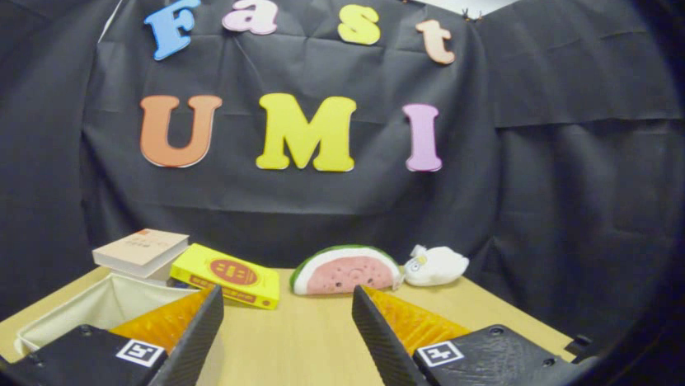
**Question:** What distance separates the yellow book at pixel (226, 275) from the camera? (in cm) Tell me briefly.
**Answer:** Its depth is about 56.8 cm.

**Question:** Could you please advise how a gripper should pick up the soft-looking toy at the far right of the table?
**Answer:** Squeeze gently around its body.

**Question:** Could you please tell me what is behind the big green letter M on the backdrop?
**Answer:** The M is yellow, and black cloth is behind it.

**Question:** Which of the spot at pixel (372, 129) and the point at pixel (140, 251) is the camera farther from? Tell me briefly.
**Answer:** the spot at pixel (372, 129)

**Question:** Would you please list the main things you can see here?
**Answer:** Letters, dark cloth, table, bin, book-like item, yellow box, two plush toys, gripper fingers.

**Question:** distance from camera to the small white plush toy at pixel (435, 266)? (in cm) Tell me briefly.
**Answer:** It's roughly 71.1 cm from the lens.

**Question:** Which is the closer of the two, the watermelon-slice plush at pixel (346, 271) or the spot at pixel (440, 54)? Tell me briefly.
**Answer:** The nearer one is the watermelon-slice plush at pixel (346, 271).

